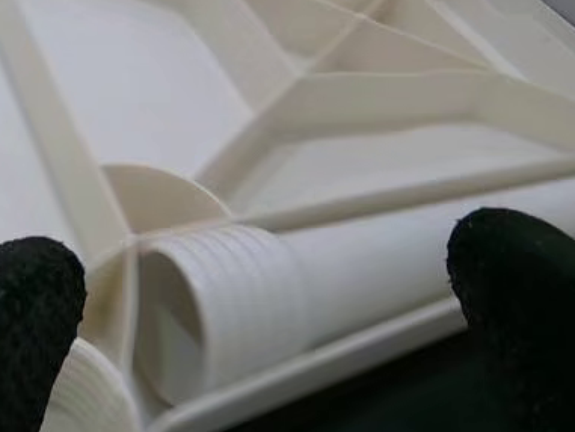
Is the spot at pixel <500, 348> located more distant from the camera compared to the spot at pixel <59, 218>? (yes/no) no
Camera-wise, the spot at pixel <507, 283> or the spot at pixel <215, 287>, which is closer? the spot at pixel <507, 283>
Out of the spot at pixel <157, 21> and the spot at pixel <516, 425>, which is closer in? the spot at pixel <516, 425>
